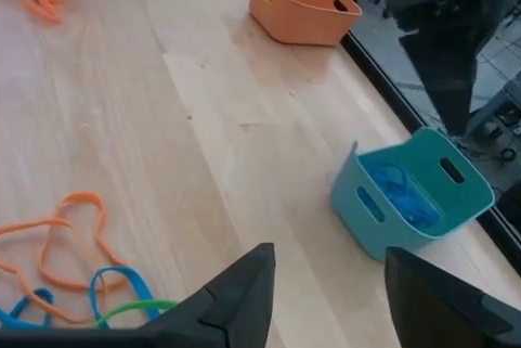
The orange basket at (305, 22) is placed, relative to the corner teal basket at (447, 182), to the left in this shot.
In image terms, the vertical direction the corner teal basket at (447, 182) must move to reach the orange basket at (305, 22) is up.
